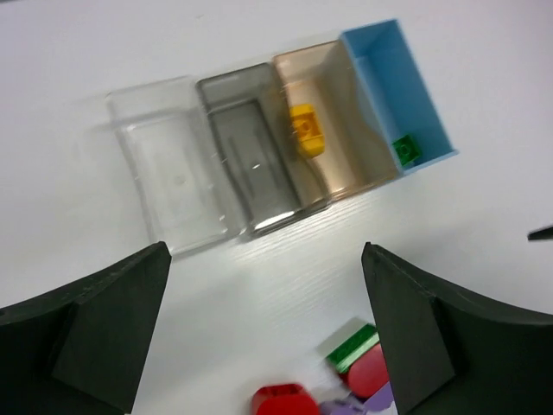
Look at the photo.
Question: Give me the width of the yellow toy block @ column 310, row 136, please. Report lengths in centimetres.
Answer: 3 centimetres

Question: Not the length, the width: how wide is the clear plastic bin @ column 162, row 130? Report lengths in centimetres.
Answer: 9 centimetres

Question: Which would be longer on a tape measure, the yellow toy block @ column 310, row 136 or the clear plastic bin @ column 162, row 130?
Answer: The clear plastic bin

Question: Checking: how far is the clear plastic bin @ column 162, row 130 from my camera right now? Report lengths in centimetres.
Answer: 37 centimetres

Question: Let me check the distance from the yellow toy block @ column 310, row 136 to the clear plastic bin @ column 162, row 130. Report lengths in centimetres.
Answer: 16 centimetres

